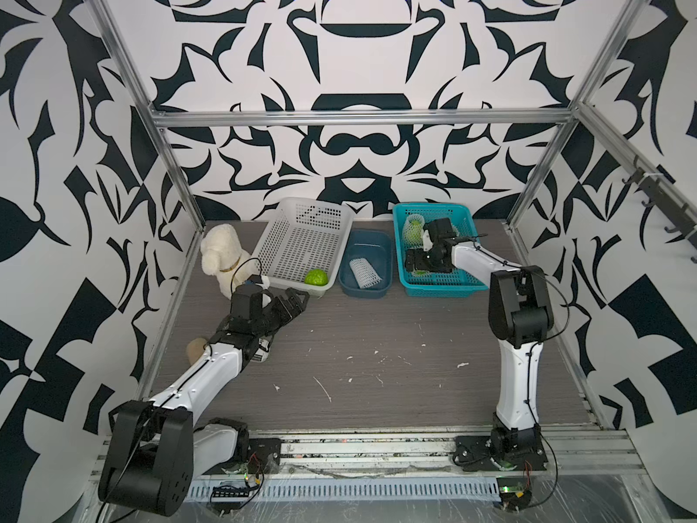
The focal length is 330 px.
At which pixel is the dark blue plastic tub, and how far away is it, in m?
(377, 246), 1.153 m
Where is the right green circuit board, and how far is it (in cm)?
(513, 494), 71.5 cm
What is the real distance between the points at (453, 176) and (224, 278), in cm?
82.0
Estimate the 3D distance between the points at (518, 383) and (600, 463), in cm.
36.4
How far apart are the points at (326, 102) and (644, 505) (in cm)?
119.9
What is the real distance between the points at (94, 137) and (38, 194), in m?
0.23
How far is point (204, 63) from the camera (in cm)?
84.3
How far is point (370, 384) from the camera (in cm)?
86.7
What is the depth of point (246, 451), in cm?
69.6
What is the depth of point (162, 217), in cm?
104.3
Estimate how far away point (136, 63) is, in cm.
84.5
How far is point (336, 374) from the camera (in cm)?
88.3
